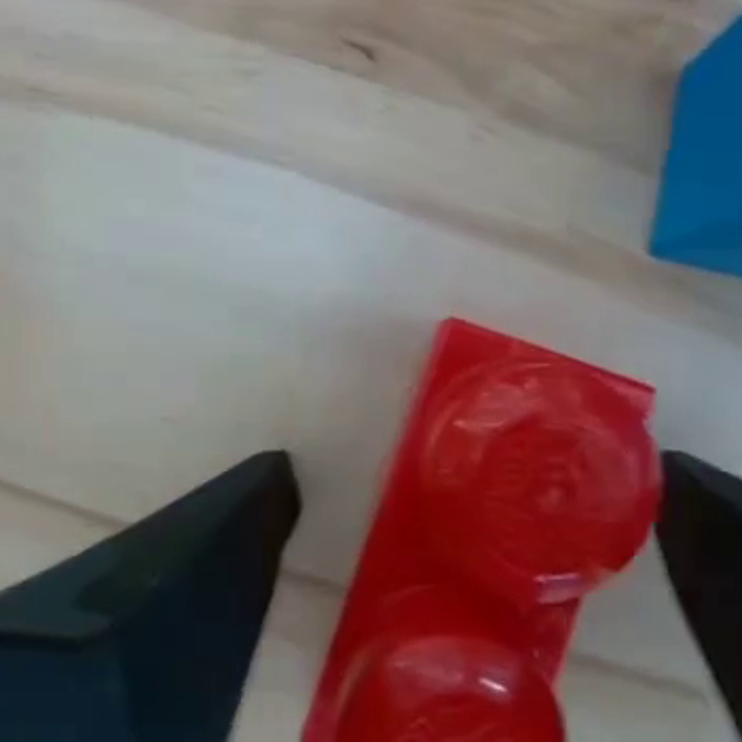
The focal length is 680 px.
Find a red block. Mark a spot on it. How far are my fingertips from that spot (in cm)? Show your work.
Where the fingertips would meet: at (472, 481), depth ≈ 10.9 cm
Red block: at (514, 508), depth ≈ 7.4 cm
Forward = object depth − fingertip depth = 7.4 − 10.9 = -3.5 cm
Right of the fingertips ≈ 0.1 cm
Down from the fingertips ≈ -0.3 cm
Straight-line distance = √(forward² + right² + down²) = √((-3.5)² + 0.1² + (-0.3)²) = 3.5 cm
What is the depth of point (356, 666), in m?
0.08
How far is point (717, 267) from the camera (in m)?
0.10
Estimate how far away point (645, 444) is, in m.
0.08
